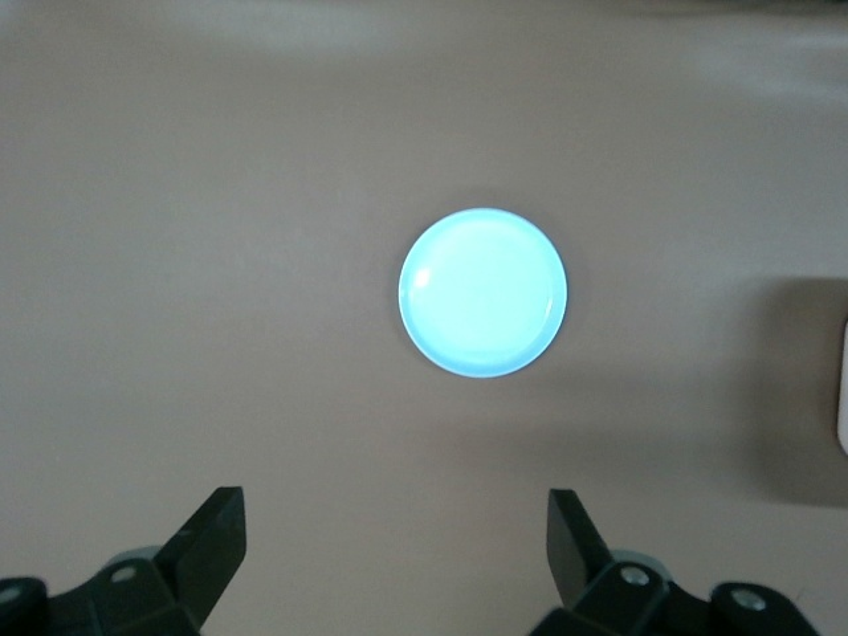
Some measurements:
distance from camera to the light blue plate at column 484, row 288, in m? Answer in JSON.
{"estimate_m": 0.579}
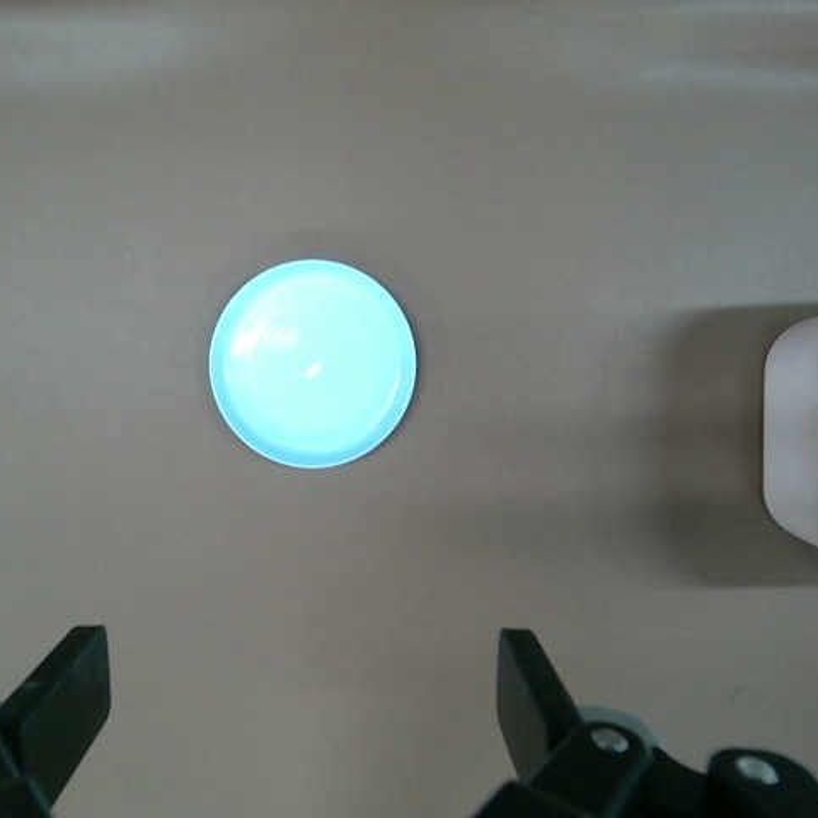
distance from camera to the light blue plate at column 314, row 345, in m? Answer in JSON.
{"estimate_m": 0.602}
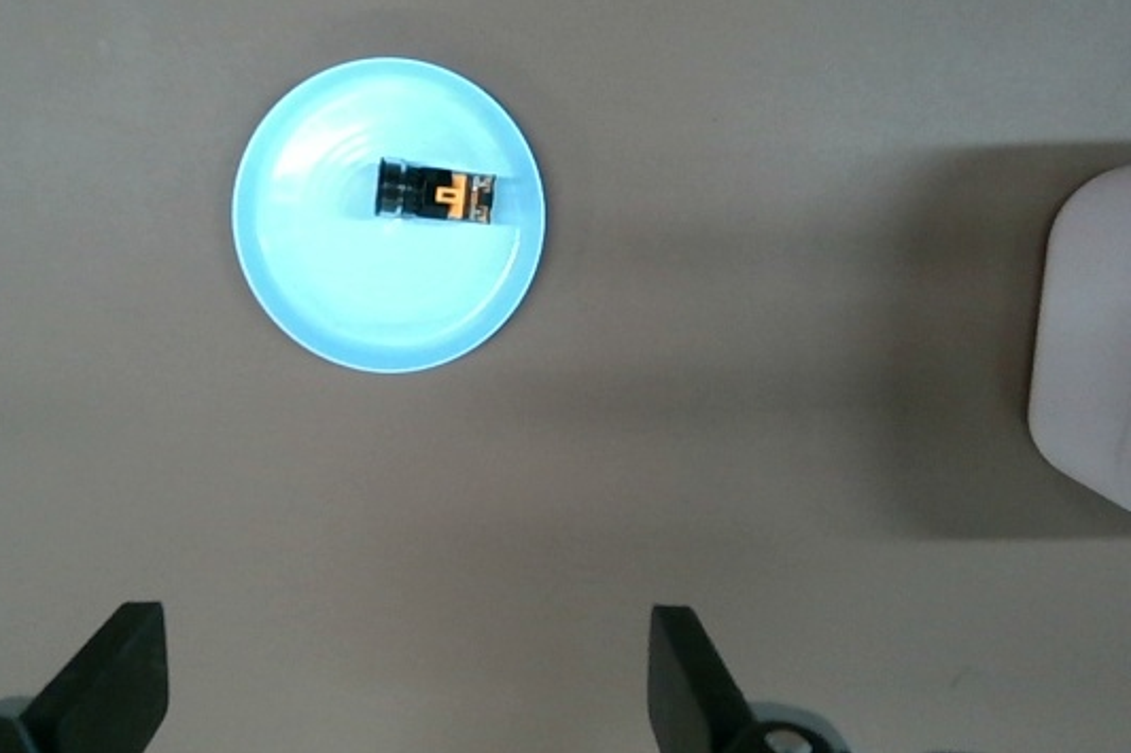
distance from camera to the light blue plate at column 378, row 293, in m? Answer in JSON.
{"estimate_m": 0.511}
